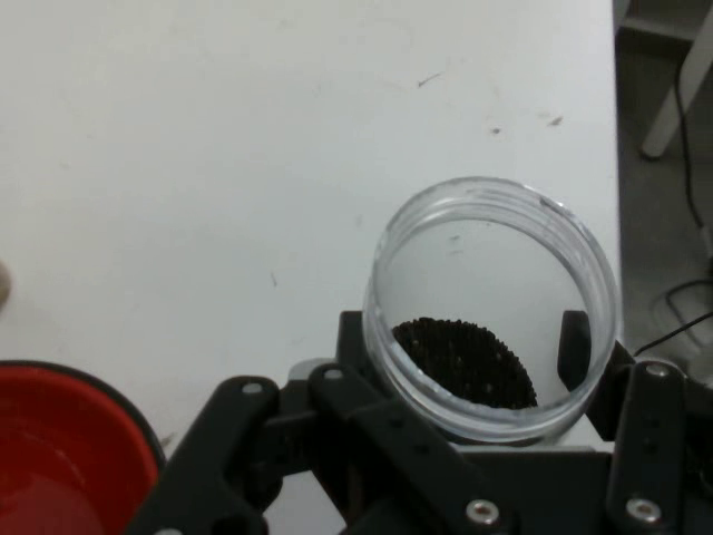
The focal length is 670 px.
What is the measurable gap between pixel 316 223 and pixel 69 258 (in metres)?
0.150

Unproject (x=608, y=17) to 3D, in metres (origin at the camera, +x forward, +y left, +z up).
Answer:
(0.572, -0.211, 0.210)

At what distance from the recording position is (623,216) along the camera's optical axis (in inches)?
45.38

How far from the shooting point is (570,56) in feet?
1.772

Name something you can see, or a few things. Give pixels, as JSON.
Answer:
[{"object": "jar", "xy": [490, 323]}, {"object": "black granules", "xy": [462, 359]}]

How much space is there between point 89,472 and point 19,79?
12.38 inches

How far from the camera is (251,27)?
541 mm

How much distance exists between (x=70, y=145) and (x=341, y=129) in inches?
7.23

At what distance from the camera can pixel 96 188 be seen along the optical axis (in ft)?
1.435

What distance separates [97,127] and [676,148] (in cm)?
109.9

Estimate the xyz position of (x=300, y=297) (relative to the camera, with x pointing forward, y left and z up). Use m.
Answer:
(0.400, 0.034, -0.018)

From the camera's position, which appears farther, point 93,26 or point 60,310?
point 93,26

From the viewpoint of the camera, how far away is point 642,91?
1.335 metres

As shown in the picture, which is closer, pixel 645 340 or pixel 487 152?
pixel 487 152

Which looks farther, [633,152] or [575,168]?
[633,152]

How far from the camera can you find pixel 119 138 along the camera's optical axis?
18.25 inches

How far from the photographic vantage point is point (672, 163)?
48.32 inches

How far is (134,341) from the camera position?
37.8 cm
